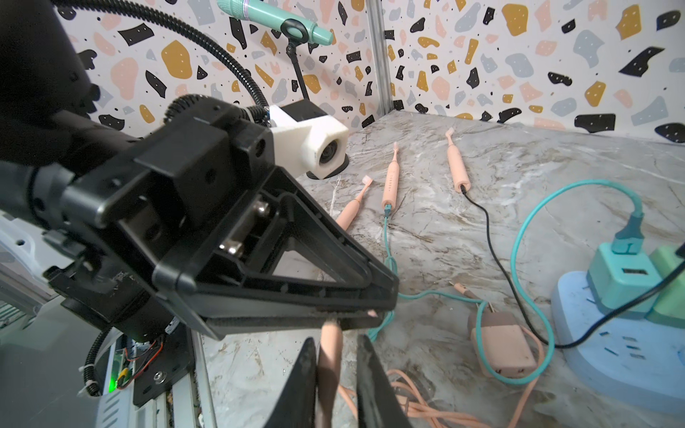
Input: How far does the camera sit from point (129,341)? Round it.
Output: 35 centimeters
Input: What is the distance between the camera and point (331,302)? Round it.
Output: 9 centimeters
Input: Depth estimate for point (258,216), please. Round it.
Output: 10 centimeters
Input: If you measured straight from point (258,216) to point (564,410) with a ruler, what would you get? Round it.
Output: 28 centimeters
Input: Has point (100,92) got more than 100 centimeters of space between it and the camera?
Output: no
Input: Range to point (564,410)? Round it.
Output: 19 centimeters
